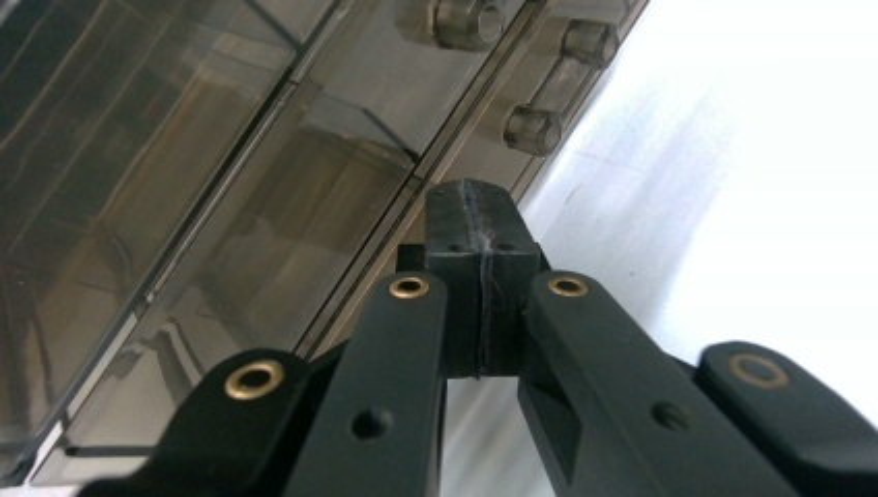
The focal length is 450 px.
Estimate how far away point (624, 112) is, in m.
0.114
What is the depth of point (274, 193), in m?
0.074
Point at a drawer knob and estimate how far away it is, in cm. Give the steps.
Pixel: (533, 129)
Edges: (503, 128), (559, 135)
Span in the image = √((559 - 503)² + (135 - 128)²) = 56 px
True span ≈ 1.3 cm
Depth = focal length · true span / span in the image = 450 · 1.3 / 56 = 10.4 cm
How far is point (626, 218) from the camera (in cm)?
10.4
